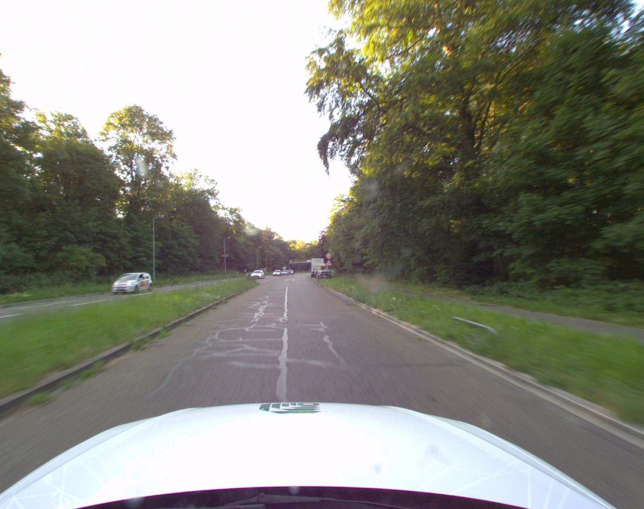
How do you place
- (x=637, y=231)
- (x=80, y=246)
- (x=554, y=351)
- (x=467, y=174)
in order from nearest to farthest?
(x=554, y=351), (x=637, y=231), (x=467, y=174), (x=80, y=246)

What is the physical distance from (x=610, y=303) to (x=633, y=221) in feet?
7.45

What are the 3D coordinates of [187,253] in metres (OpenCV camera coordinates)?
(-21.18, -0.09, 55.01)

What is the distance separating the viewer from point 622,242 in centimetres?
1151

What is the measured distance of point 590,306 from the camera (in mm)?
11047

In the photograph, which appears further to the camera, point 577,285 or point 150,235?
point 150,235

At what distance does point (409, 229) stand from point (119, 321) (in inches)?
536

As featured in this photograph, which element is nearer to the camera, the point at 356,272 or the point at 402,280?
the point at 402,280

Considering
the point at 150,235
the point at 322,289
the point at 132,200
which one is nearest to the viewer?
the point at 322,289

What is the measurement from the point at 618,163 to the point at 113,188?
3823 centimetres

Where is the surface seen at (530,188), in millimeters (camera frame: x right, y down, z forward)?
(7298, -2300, 13955)

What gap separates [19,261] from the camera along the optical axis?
26.0 metres

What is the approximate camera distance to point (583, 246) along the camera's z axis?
1339 centimetres

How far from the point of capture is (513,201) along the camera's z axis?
47.3ft

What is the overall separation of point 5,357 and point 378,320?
8.94 m

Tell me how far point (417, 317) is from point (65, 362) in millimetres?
7810

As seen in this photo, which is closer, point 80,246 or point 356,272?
point 80,246

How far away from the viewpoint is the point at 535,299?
14.3 metres

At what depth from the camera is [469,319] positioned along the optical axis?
8.11 metres

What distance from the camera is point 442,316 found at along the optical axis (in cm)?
875

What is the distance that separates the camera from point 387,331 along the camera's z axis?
29.6ft

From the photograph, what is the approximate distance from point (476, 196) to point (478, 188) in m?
1.56

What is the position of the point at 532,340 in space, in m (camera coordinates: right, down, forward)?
(3.26, 1.34, 6.11)
